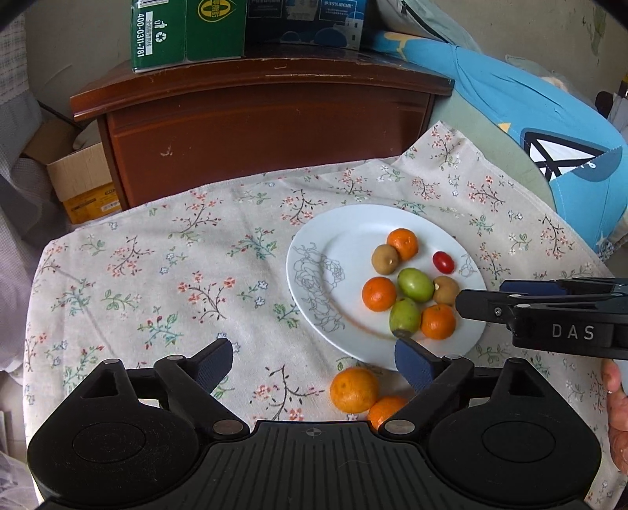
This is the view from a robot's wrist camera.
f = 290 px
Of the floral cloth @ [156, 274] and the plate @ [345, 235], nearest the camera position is the floral cloth.
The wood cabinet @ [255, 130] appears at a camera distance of 31.2 cm.
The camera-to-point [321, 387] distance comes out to 20.8 cm.
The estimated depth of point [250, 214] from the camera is 32.2 cm.
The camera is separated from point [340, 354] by 22.8 cm.
